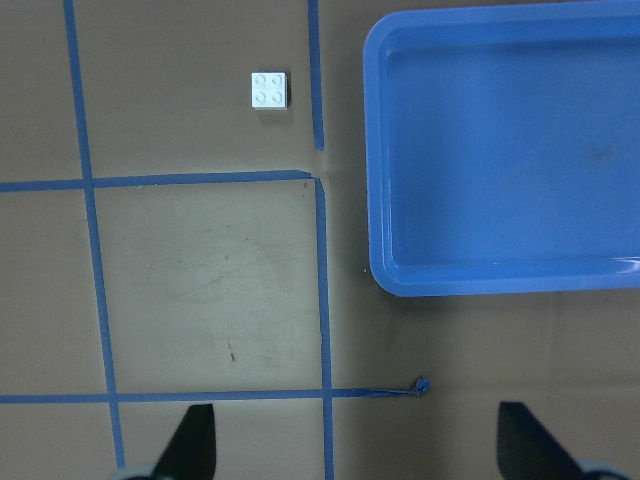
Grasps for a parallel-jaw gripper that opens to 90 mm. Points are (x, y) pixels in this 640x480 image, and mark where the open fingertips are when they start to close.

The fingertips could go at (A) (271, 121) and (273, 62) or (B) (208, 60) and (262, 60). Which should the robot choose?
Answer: A

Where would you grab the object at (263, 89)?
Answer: [[244, 91], [298, 91]]

